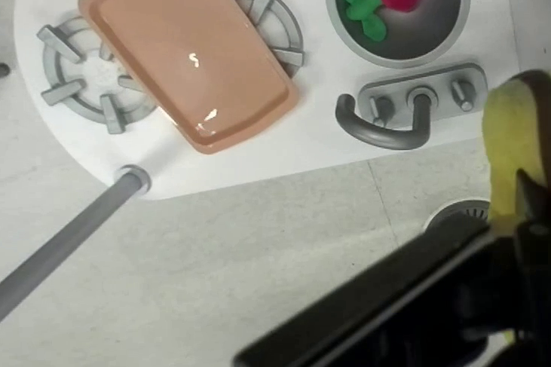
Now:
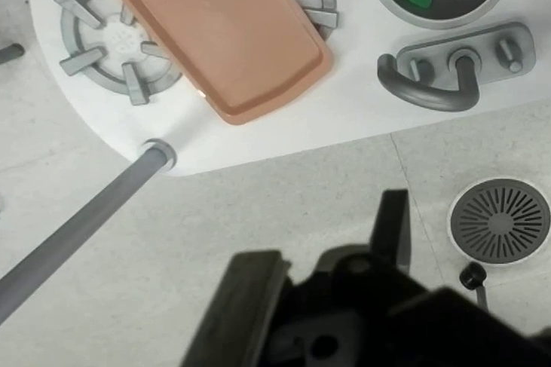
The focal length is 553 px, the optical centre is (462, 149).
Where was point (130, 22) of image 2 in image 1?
[108, 57]
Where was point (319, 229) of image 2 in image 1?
[295, 246]
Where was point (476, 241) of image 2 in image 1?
hidden
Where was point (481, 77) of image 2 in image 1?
[437, 114]
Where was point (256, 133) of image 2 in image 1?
[227, 161]
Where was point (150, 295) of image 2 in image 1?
[128, 309]
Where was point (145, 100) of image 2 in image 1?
[122, 129]
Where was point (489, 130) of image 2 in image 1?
[461, 153]
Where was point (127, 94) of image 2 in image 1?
[105, 123]
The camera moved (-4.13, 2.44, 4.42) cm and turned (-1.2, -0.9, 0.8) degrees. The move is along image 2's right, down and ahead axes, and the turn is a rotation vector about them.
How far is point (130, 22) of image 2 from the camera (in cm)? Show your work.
Match in image 1: (108, 57)
Lens distortion: small
Without the rotation = (108, 57) rotated by (1.2, 0.9, -0.8) degrees = (118, 51)
Parallax in y = 51 - 22 = 29 px
Pixels from centre = 51 - 149 = -98 px
Depth = (focal length × move down - pixels from centre × move ahead) / parallax = (553 × 2.44 - (-98) × 4.42) / 29 = (1349.32 - (-433.16)) / 29 = 1782.48 / 29 = 61.5 cm
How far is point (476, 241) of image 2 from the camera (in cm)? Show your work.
Match in image 1: hidden, so can't triangulate
Depth ≈ 124.5 cm
